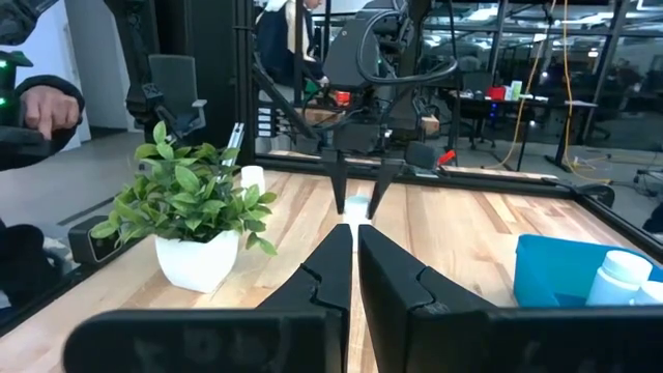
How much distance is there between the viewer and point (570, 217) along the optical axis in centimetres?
61.9

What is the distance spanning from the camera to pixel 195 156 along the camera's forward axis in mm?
338

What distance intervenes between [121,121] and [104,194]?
1.898 meters

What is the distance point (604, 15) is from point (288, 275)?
4.482 m

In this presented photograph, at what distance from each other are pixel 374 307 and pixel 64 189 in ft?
10.789

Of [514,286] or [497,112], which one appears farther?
[497,112]

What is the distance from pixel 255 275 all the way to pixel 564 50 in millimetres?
4200

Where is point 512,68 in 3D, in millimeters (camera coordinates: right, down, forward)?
(1929, -1246, 3535)

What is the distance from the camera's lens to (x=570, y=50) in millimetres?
3457

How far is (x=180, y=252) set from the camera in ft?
1.121

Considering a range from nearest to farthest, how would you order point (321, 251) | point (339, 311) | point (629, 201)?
1. point (339, 311)
2. point (321, 251)
3. point (629, 201)

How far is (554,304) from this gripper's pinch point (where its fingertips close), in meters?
0.272

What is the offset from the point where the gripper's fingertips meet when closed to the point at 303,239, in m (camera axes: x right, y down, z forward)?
(-0.050, 0.059, 0.384)

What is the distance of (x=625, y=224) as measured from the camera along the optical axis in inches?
22.15

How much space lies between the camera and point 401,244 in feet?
1.630

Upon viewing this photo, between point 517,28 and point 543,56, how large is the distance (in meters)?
0.397

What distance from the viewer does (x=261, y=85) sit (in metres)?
0.740

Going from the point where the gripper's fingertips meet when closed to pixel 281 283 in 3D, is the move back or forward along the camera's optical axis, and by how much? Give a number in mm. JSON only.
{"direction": "forward", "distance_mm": 286}

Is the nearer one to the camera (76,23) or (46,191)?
(46,191)

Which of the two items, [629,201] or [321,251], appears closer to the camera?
[321,251]

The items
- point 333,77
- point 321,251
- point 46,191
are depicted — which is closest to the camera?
point 321,251

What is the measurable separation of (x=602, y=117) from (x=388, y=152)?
4353mm

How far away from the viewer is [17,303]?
333 millimetres

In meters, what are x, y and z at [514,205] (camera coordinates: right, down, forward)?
(0.364, 0.037, 0.661)

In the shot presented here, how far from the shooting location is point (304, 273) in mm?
73

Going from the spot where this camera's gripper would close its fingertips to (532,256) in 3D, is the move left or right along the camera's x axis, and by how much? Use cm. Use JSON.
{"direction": "right", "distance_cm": 22.7}

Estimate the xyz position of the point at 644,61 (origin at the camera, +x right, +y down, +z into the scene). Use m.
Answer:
(3.234, -1.284, 3.428)
